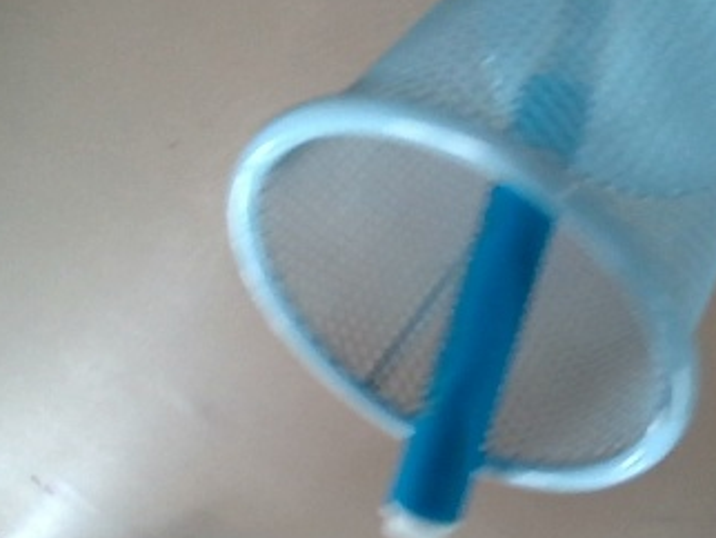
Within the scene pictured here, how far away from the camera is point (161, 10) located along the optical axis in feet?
0.97

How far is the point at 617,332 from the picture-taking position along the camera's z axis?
0.19 meters

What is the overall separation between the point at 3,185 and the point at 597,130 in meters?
0.40

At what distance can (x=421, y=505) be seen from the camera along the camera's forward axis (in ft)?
0.53

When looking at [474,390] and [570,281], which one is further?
[570,281]

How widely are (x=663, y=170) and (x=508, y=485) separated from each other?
28.8cm

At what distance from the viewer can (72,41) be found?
0.34m

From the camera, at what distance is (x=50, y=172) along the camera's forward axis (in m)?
0.42

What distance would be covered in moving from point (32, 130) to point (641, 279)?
1.139 ft

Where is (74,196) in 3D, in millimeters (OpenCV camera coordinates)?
(-133, -33, 428)

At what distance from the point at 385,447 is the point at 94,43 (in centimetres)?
22.8

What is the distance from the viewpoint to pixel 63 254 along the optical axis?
0.49 metres

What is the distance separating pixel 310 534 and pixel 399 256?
0.45m

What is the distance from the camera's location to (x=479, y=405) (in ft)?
0.53

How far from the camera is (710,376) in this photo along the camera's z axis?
26.3 cm

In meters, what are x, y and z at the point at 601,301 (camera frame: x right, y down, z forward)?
(0.057, 0.008, 0.198)

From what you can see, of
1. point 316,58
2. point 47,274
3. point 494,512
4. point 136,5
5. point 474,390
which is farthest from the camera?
point 47,274

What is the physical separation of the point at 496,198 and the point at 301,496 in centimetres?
42.5

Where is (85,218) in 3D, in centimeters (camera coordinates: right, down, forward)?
(-13.1, -2.3, 44.0)

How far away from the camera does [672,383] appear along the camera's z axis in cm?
12.7

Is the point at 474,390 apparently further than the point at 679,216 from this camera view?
Yes

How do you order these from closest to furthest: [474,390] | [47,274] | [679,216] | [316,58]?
[679,216]
[474,390]
[316,58]
[47,274]

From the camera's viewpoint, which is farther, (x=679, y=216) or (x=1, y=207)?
(x=1, y=207)
